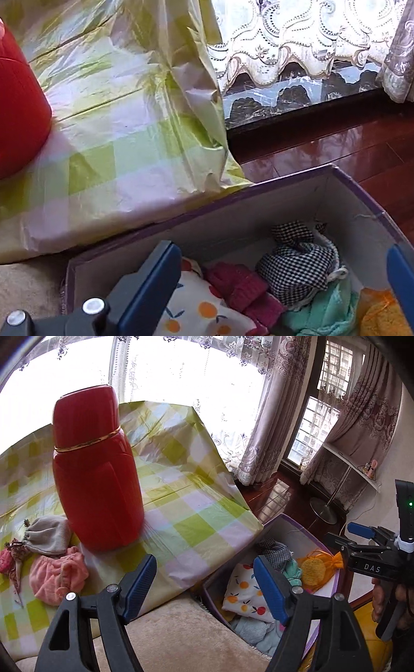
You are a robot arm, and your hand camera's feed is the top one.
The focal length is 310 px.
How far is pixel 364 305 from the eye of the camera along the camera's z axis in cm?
26.5

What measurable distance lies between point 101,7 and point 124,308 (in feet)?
1.991

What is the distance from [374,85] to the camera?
1137 mm

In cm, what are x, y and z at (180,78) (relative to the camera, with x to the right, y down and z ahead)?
(-3.3, -10.0, 33.5)

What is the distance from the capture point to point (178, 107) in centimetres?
34.2

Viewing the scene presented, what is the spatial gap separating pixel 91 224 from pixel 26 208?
0.307 feet

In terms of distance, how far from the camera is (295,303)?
28.5cm

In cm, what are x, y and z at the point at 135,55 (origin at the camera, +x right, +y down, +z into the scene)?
(-11.7, -17.0, 44.2)

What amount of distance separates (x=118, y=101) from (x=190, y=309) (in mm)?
260

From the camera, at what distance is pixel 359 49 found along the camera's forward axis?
106.0cm

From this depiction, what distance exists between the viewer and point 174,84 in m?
0.373

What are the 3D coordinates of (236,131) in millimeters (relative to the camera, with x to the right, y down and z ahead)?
(111, -139, 1144)

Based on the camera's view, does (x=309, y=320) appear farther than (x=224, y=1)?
No

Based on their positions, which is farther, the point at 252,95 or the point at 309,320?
the point at 252,95

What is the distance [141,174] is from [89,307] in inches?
8.66

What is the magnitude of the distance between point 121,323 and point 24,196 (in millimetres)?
292

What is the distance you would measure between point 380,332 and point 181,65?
354 millimetres

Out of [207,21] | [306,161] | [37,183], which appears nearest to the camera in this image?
[37,183]

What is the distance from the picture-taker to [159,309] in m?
0.095

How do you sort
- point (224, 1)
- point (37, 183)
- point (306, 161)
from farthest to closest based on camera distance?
1. point (306, 161)
2. point (224, 1)
3. point (37, 183)

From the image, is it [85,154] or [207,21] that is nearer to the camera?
[85,154]

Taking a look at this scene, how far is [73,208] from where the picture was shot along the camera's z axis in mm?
280

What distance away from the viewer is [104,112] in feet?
1.204
